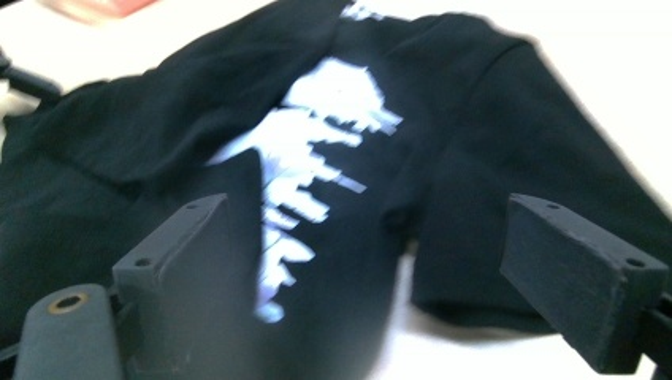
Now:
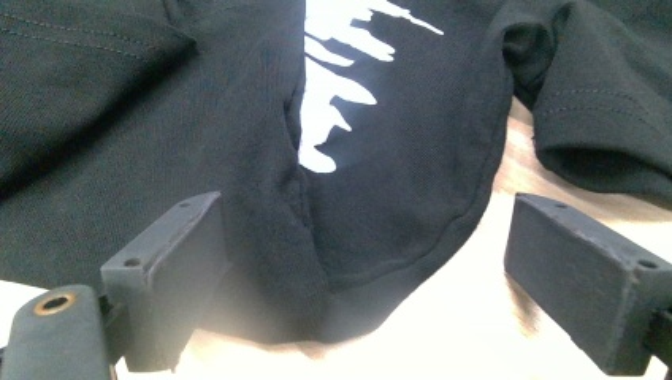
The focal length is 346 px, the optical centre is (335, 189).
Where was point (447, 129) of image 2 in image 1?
[360, 277]
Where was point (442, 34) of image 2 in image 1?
[362, 192]
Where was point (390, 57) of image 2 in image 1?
[323, 217]
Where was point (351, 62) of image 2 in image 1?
[295, 224]
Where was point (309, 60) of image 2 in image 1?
[266, 225]
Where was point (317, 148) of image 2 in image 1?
[270, 300]
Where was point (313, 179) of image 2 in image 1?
[266, 327]
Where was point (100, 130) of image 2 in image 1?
hidden
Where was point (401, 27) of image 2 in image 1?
[333, 189]
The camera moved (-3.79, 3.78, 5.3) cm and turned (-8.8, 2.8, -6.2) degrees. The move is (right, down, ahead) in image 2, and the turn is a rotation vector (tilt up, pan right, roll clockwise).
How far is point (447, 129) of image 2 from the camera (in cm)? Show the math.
Match in image 1: (360, 277)
Lens distortion: small
Without the rotation = (360, 277) rotated by (8.8, -2.8, 6.2) degrees = (336, 223)
Disparity in x = 336 - 447 = -111 px
Pixels from centre = 336 - 335 = 1 px
Depth = (focal length × move right - pixels from centre × move ahead) / disparity = (346 × (-3.79) - 1 × 5.3) / (-111) = (-1311.34 - 5.3) / (-111) = -1316.64 / (-111) = 11.9 cm
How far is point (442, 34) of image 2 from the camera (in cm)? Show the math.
Match in image 1: (362, 192)
Lens distortion: small
Without the rotation = (362, 192) rotated by (8.8, -2.8, 6.2) degrees = (348, 141)
Disparity in y = 141 - 34 = 107 px
Pixels from centre = 141 - 189 = -48 px
Depth = (focal length × move down - pixels from centre × move ahead) / disparity = (346 × 3.78 - (-48) × 5.3) / 107 = (1307.88 - (-254.4)) / 107 = 1562.28 / 107 = 14.6 cm
